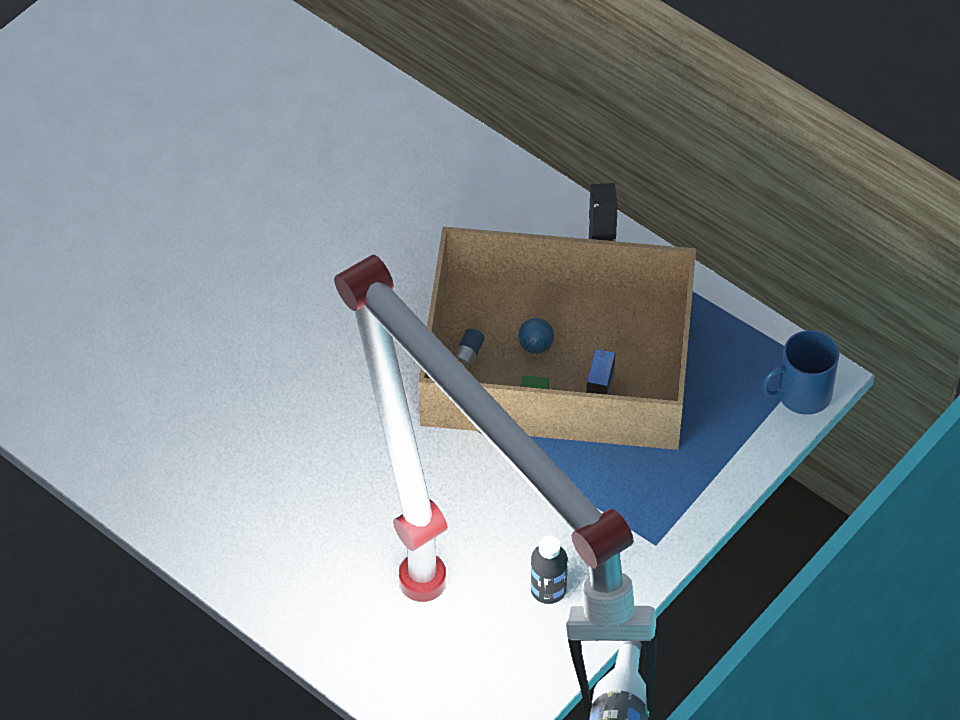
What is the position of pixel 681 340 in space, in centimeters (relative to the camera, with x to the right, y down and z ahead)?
(31.8, -3.1, 436.4)

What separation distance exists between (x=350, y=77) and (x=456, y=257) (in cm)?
46.6

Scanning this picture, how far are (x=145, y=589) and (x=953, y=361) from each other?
1.559m

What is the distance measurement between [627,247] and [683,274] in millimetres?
107

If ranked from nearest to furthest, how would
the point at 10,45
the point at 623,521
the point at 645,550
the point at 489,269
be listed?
1. the point at 623,521
2. the point at 645,550
3. the point at 489,269
4. the point at 10,45

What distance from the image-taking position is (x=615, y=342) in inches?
171.75

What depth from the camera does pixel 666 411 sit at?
4168 millimetres

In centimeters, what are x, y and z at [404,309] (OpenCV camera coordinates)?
(-9.9, -6.6, 362.1)

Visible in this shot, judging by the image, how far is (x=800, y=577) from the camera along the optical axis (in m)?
3.450

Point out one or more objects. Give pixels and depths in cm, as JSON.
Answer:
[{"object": "battery", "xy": [469, 347], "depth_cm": 431.9}, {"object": "box", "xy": [601, 372], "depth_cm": 425.1}]

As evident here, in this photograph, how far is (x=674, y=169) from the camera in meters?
4.855

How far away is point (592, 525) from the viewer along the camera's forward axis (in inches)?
137.73

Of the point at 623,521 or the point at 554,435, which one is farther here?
the point at 554,435

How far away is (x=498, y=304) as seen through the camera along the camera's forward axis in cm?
440.7

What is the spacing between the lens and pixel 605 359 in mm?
4265

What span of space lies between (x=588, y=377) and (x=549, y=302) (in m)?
0.209

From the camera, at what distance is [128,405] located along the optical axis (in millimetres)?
4301

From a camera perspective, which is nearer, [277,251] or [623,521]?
[623,521]
